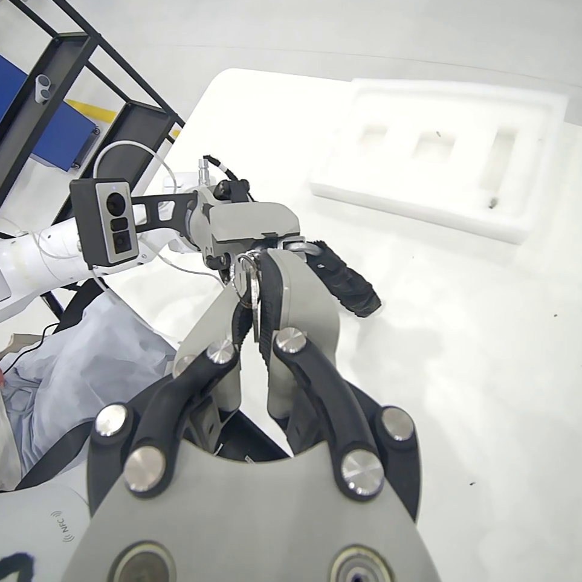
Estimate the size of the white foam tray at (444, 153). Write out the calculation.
Actual size ≈ 29.8 cm
Edges: (341, 121), (548, 171)
Apparent size = √((548 - 341)² + (171 - 121)²) = 213 px
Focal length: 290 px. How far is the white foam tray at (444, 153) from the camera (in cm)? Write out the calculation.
Distance from the camera = focal length × actual size / apparent size = 290 × 29.8 / 213 = 40.6 cm
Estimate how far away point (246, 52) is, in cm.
158.0
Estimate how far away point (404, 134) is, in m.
0.43
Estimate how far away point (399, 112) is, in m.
0.44
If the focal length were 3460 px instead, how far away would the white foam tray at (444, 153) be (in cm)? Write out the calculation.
Distance from the camera = focal length × actual size / apparent size = 3460 × 29.8 / 213 = 484.1 cm
